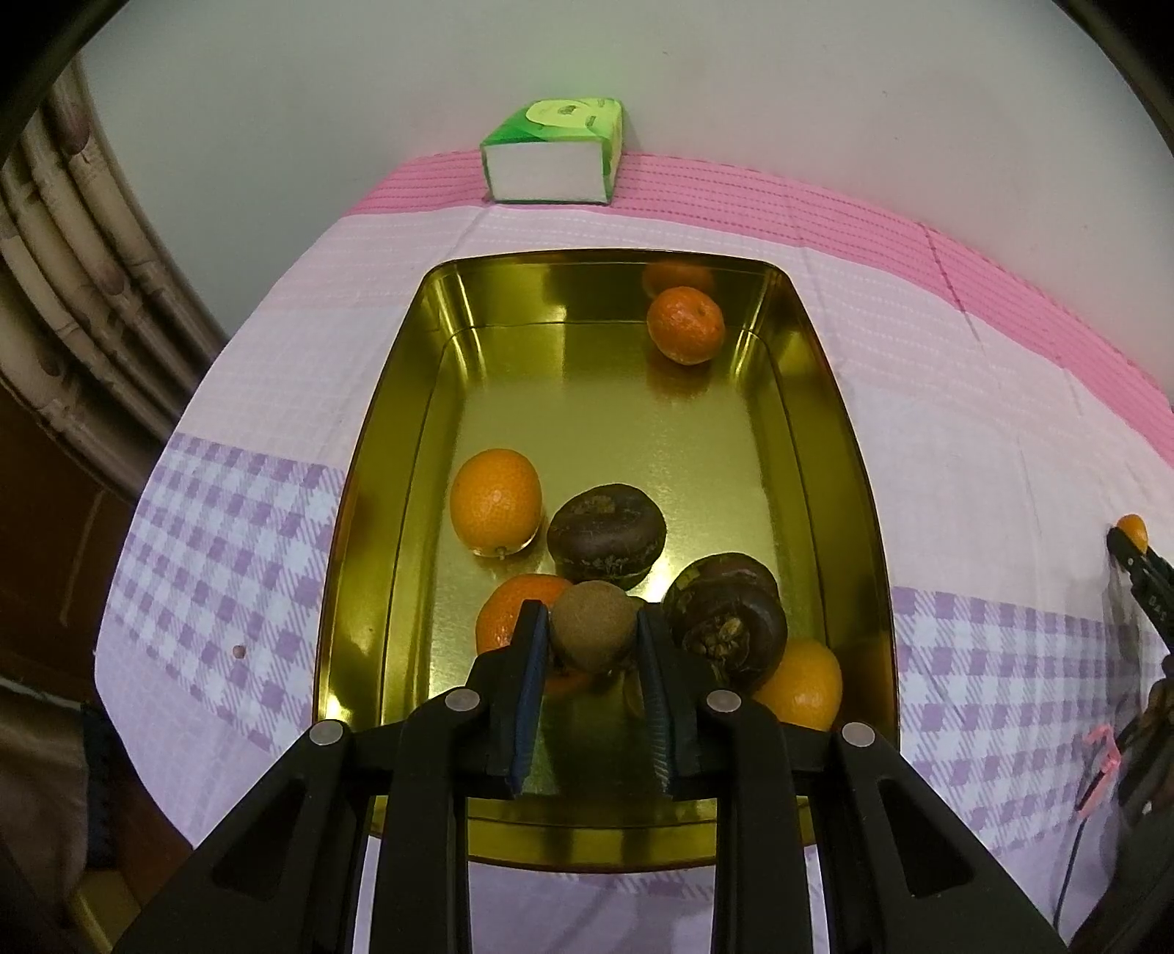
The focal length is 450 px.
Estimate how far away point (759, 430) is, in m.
0.197
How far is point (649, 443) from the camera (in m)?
0.195
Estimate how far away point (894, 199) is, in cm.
29.8
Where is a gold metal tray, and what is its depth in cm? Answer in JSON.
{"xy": [532, 352], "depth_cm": 22.0}
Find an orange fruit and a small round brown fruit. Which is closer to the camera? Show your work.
Orange fruit: pixel (495, 498), depth: about 15.5 cm
Small round brown fruit: pixel (593, 617), depth: about 11.1 cm
Depths: 11.1 < 15.5
Closer to the camera: small round brown fruit
